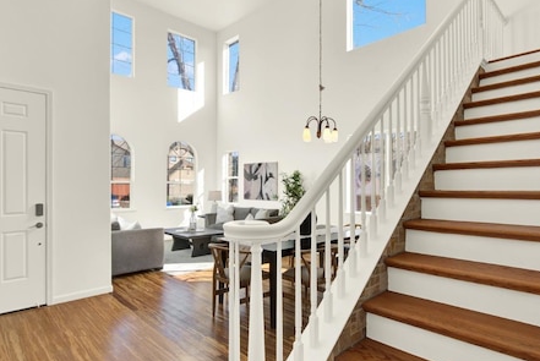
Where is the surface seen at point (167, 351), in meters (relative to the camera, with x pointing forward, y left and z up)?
(2.79, 0.78, -1.31)

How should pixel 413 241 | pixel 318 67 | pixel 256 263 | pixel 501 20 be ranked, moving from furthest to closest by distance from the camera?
pixel 318 67 → pixel 501 20 → pixel 413 241 → pixel 256 263

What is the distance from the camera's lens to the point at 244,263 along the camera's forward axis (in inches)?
135

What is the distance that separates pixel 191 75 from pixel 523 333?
9004mm

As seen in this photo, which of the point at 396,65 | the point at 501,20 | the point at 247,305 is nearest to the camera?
the point at 247,305

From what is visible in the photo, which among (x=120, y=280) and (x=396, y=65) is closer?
(x=120, y=280)

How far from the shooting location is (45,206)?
387 centimetres

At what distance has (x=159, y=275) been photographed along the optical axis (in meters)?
5.14

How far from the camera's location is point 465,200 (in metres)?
2.12

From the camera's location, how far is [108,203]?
171 inches

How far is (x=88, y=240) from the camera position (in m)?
4.16

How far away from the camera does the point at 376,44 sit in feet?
20.0

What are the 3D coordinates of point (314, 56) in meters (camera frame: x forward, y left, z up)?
(7.17, -0.88, 2.42)

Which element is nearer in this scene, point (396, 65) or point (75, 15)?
point (75, 15)

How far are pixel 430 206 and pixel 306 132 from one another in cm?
311

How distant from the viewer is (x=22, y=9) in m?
3.79

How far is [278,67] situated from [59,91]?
15.9 ft

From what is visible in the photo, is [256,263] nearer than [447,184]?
Yes

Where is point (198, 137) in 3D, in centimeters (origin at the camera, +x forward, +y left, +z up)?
(919, 175, 106)

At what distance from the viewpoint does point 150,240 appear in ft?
17.5

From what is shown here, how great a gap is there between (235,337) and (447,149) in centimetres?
199

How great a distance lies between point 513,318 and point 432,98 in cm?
174

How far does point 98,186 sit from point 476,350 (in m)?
4.01
